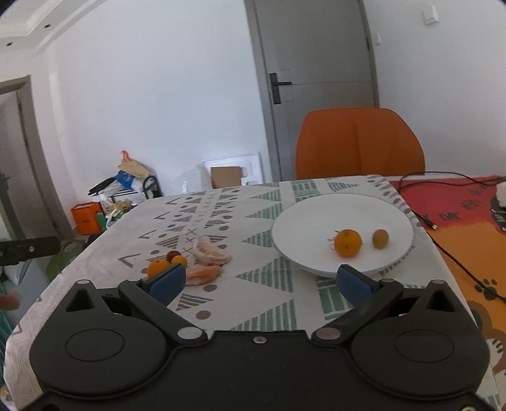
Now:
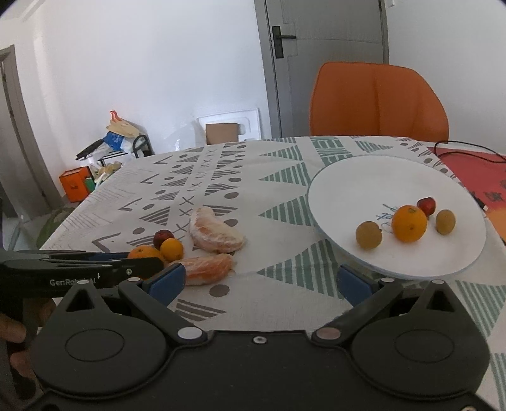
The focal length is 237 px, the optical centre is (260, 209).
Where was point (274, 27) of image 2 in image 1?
[271, 75]
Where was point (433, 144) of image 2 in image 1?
[400, 177]
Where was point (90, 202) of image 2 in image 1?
[111, 232]
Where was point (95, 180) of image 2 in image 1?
[107, 216]
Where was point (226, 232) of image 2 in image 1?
[217, 251]
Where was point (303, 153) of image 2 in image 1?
[282, 195]
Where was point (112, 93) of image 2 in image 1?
[124, 134]
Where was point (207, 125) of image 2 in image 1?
[212, 169]
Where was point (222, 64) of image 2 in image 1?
[224, 110]
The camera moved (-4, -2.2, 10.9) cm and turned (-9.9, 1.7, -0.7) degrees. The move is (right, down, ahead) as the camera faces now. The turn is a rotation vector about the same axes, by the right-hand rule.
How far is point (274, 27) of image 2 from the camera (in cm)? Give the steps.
In image 1: (271, 75)
Lens distortion: too large to triangulate
Depth ≈ 119.9 cm
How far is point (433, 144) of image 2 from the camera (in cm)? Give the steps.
In image 1: (400, 177)
Lens distortion: too large to triangulate
Depth ≈ 41.5 cm
